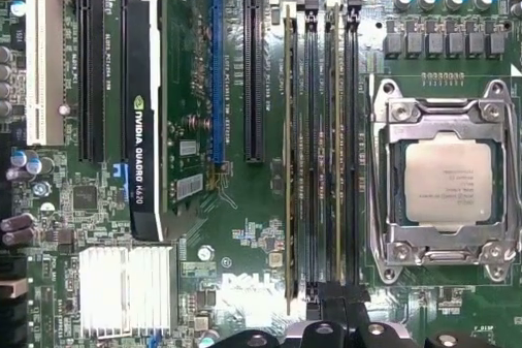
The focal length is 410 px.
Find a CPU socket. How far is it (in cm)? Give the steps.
Position in the image: (446, 181)
Edges: (444, 99), (446, 265)
Size in the image = sqrt((446 - 444)^2 + (265 - 99)^2) = 166 px
True size: about 8.2 cm
Depth = focal length * true size / size in the image = 410 * 8.2 / 166 = 20.3 cm
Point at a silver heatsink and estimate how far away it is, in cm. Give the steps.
Position in the image: (128, 289)
Edges: (80, 291), (170, 291)
Size in the image = 170 - 80 = 90 px
True size: about 4.2 cm
Depth = focal length * true size / size in the image = 410 * 4.2 / 90 = 19.1 cm
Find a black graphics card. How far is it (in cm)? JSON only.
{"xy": [143, 118], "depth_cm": 13.7}
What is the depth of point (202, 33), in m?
0.178
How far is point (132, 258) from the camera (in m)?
0.197
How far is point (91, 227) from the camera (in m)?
0.206
